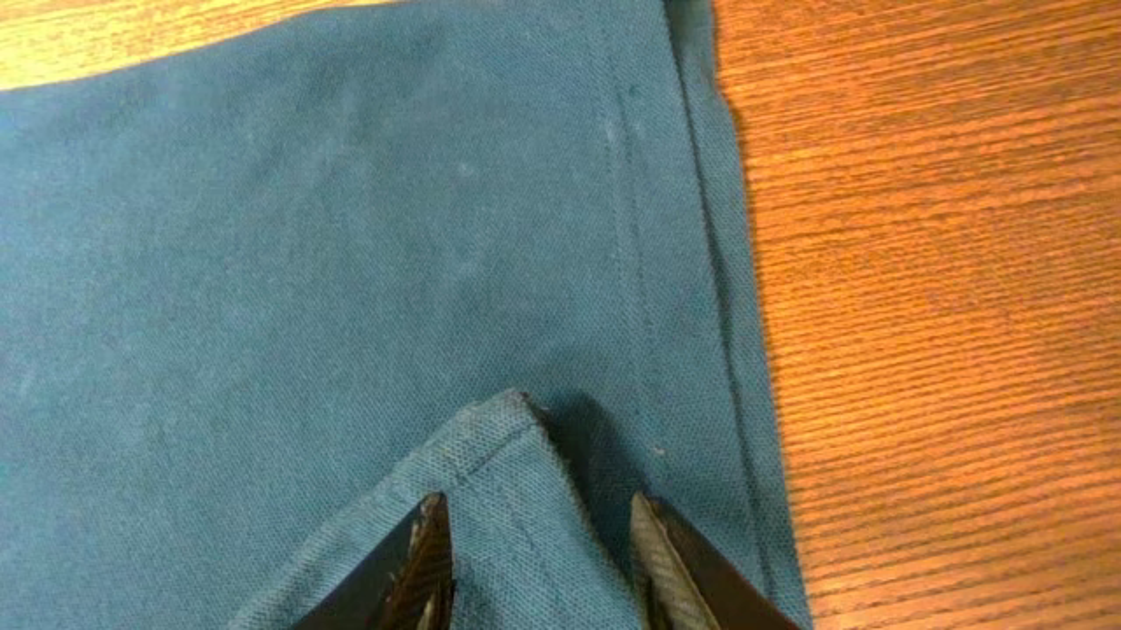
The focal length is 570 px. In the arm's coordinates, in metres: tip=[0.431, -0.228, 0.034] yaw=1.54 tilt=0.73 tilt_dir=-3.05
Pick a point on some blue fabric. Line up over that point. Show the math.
Blue fabric: pixel (372, 216)
Where the gripper would land: (567, 513)
Error right in the image ≈ -0.059 m
Error up in the image ≈ 0.080 m
Image right, in the arm's axes = (cos(yaw), sin(yaw)) = (cos(1.54), sin(1.54)) = (0.031, 1.000)
Image up, in the arm's axes = (-sin(yaw), cos(yaw)) = (-1.000, 0.031)
Move = error right * image right + error up * image up = -0.059 * (0.031, 1.000) + 0.080 * (-1.000, 0.031) = (-0.082, -0.057) m
Target = tip + move = (0.431, -0.228) + (-0.082, -0.057) = (0.349, -0.285) m
Distance to move = sqrt((-0.082)^2 + (-0.057)^2) = 0.100 m
Lined up to begin with (within 0.02 m)? 0.100 >= 0.02, so no
